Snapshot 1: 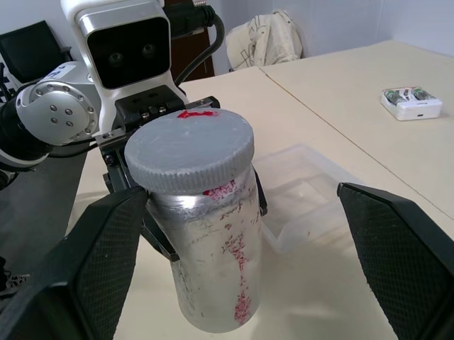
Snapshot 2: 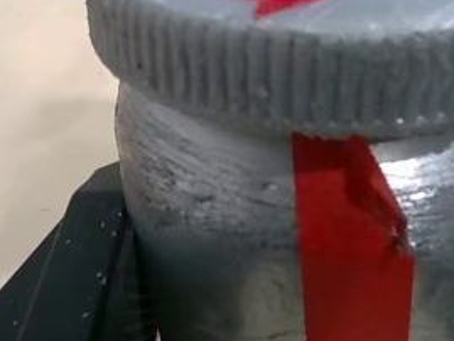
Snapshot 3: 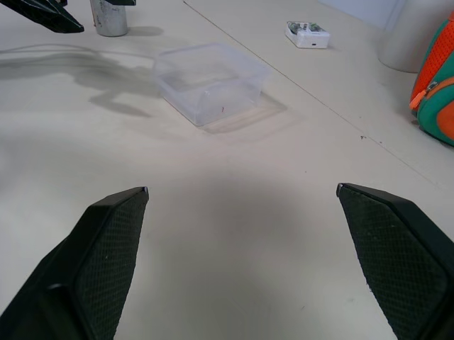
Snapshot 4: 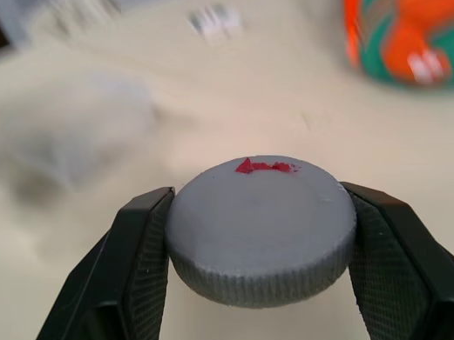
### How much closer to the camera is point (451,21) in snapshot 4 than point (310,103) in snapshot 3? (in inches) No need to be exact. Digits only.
4

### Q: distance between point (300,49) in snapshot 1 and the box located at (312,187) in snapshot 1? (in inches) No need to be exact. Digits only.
38

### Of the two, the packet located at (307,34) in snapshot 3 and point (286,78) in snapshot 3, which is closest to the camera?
point (286,78) in snapshot 3

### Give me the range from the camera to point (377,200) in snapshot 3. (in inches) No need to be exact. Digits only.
3

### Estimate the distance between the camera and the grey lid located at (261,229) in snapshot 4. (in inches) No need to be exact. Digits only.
3

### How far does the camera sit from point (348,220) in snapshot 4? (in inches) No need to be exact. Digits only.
3

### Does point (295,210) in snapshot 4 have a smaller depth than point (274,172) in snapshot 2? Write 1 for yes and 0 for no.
0

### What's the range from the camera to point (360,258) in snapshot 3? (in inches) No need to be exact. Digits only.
3

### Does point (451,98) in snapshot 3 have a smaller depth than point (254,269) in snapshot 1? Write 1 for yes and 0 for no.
0

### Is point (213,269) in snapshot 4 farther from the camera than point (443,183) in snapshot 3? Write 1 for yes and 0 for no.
0

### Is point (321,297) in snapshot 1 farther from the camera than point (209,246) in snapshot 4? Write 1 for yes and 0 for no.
1

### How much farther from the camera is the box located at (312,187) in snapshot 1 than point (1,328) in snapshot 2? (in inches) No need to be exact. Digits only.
10

